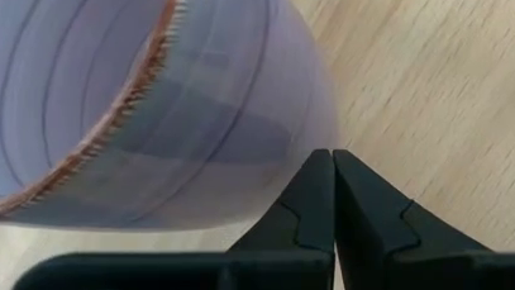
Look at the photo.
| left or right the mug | left |
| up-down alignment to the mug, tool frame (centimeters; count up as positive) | +3 |
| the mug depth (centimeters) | 7 |
